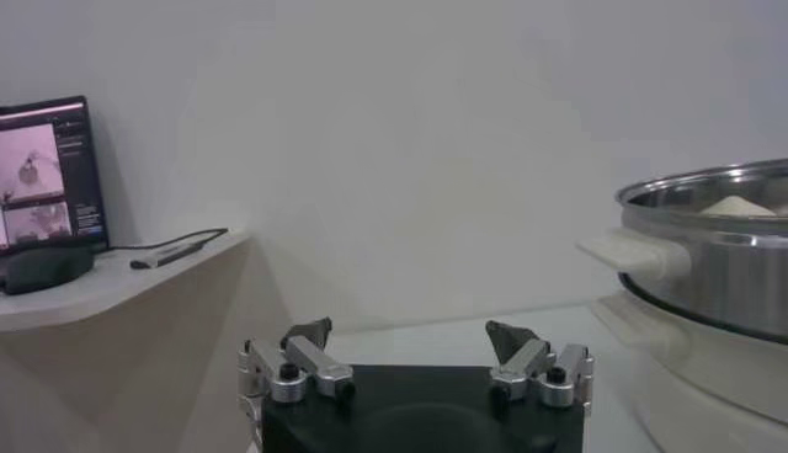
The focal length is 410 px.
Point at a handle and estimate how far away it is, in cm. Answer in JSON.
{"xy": [642, 255], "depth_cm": 28.7}
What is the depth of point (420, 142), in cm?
64.4
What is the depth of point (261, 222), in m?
0.689
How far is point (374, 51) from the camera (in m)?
0.629
